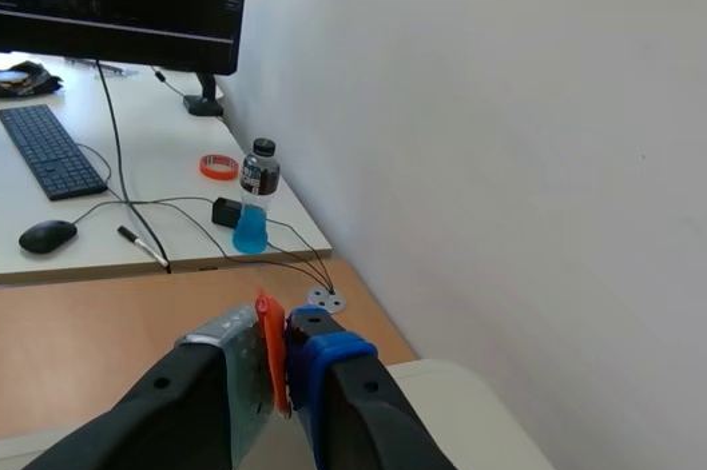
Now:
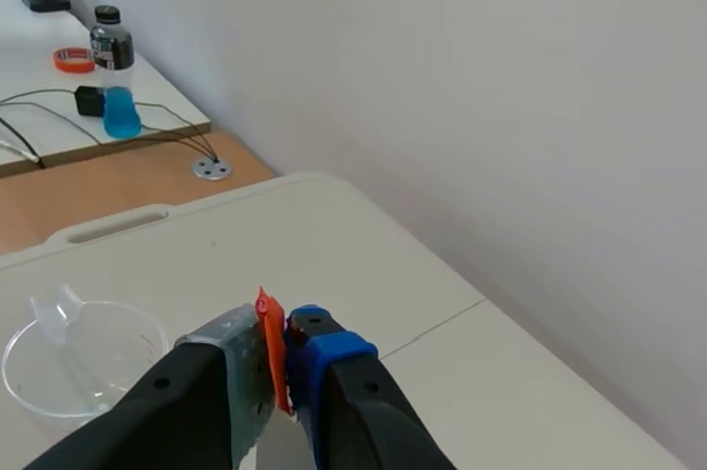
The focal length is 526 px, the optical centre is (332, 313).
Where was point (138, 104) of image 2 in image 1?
[268, 222]
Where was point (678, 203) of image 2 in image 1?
out of view
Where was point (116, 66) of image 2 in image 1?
[260, 191]
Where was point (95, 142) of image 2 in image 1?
[222, 253]
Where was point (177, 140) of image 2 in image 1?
[296, 265]
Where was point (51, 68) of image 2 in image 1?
[196, 172]
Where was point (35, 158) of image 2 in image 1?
[164, 261]
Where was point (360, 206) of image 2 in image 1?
[493, 411]
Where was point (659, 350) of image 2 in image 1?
out of view
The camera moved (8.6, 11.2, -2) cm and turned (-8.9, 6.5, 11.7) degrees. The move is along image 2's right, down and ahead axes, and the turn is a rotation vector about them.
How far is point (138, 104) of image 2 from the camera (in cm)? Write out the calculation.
Same point in image 1: (268, 222)
Lens distortion: small
Corrected for the turn = (268, 222) rotated by (8.9, -6.5, -11.7) degrees = (176, 155)
Disparity in y = 155 - 104 = 51 px
Pixels from centre = 155 - 313 = -158 px
Depth = (focal length * move down - pixels from centre * move ahead) / disparity = (526 * 11.2 - (-158) * (-2)) / 51 = (5891.2 - 316) / 51 = 5575.2 / 51 = 109.3 cm
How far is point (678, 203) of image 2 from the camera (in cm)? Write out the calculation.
Same point in image 1: out of view, so can't triangulate
Depth ~ 49.0 cm
